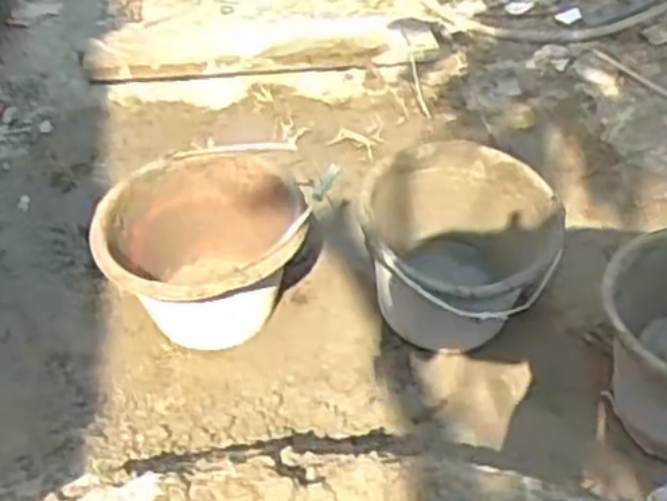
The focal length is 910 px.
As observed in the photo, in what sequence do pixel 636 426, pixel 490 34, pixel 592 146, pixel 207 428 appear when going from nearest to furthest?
pixel 636 426, pixel 207 428, pixel 592 146, pixel 490 34

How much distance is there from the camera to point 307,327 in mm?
1432

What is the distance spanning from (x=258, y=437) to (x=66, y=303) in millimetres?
467

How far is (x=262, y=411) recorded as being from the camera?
1.315m

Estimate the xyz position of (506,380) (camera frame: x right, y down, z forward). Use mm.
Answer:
(246, 185, 1286)

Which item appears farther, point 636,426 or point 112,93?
point 112,93

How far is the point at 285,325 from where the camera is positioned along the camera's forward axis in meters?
1.446

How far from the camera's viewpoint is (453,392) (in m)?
1.297

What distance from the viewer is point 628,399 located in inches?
45.44

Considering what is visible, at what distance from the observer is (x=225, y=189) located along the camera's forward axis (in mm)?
1459

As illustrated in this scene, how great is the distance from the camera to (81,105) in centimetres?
201.9

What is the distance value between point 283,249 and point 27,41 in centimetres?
139.0

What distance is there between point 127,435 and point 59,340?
0.262m

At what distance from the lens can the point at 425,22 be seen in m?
2.148

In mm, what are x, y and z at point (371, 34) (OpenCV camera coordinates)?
(88, -498, 2092)

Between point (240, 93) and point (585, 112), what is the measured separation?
746mm

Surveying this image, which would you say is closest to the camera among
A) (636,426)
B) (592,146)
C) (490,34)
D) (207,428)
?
(636,426)

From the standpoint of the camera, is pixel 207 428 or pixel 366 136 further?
pixel 366 136

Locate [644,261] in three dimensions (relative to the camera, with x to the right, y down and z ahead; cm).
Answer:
(40.3, 1.5, 116.6)

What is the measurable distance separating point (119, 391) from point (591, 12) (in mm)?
1396

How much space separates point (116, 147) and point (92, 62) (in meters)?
0.325

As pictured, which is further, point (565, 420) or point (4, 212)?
point (4, 212)

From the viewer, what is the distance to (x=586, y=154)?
1699mm
